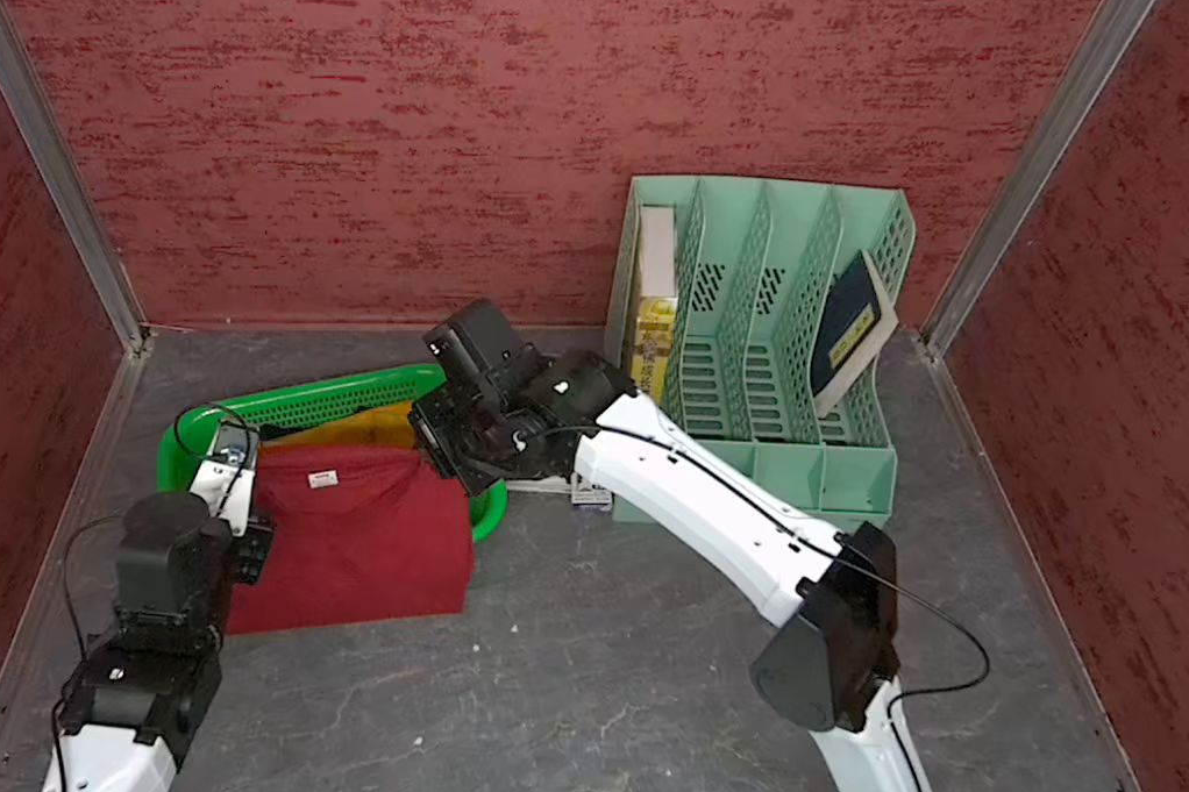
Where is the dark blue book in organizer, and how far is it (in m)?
(860, 316), 1.040 m
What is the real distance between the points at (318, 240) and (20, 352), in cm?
39.0
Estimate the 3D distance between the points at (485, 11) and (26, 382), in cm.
67.6
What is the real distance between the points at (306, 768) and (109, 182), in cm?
75.7
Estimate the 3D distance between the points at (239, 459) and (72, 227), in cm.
64.4
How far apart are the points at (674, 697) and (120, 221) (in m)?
0.920
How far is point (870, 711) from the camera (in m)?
0.575
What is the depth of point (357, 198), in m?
1.093
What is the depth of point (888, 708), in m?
0.587
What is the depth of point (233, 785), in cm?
83.4
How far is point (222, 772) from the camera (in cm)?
84.4
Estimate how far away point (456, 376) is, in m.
0.670
